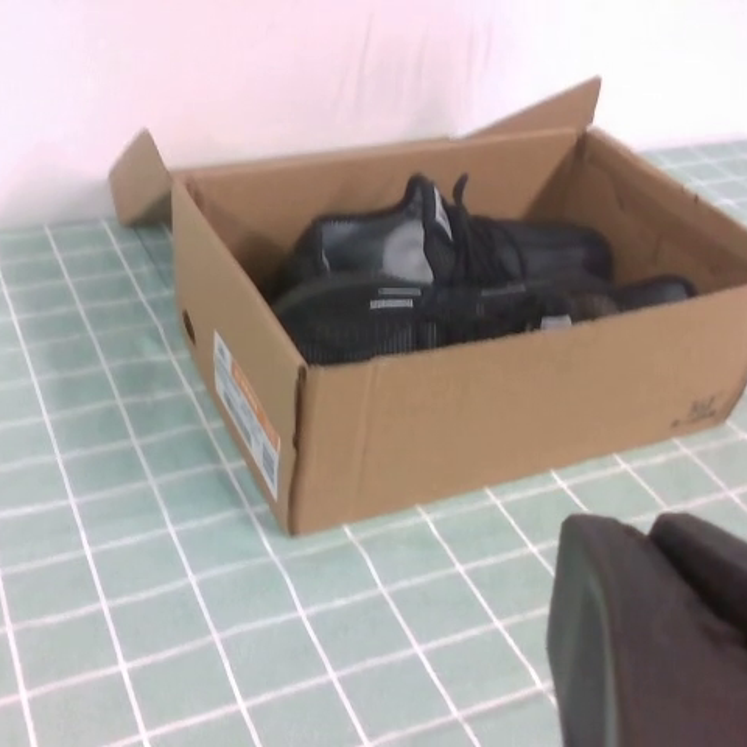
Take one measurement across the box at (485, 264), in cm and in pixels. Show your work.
True span ≈ 34.7 cm
Edges: (189, 342), (710, 206)
Span in pixels = √((710 - 189)² + (342 - 206)²) = 538 px
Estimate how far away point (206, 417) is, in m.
0.61
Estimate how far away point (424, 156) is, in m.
0.66
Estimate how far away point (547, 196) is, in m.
0.72
